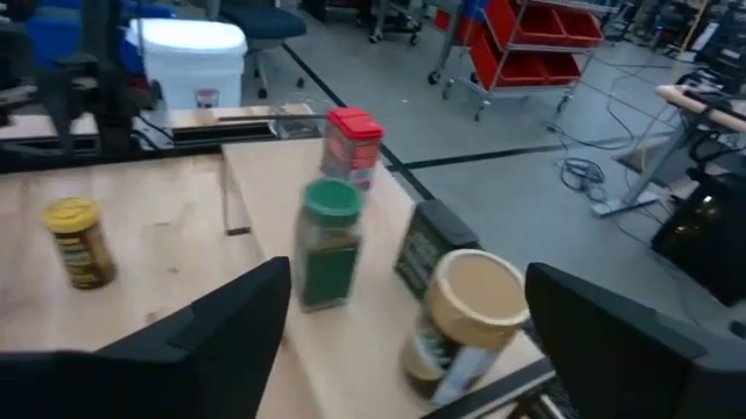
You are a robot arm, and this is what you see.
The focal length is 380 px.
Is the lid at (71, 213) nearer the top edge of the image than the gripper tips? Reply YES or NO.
YES.

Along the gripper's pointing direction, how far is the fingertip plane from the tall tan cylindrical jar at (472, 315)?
0.080 m.

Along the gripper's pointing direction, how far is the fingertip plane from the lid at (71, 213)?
0.271 m.

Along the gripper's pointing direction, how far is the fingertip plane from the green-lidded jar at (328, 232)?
0.145 m.

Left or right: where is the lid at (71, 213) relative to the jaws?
Left.

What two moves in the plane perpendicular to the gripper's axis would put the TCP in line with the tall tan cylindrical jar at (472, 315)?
Right 0.043 m / down 0.071 m.

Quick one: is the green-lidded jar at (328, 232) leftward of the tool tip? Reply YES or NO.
YES.

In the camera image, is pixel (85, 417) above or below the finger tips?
Below.

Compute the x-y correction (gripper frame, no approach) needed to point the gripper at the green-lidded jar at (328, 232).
Left 0.044 m / down 0.049 m.

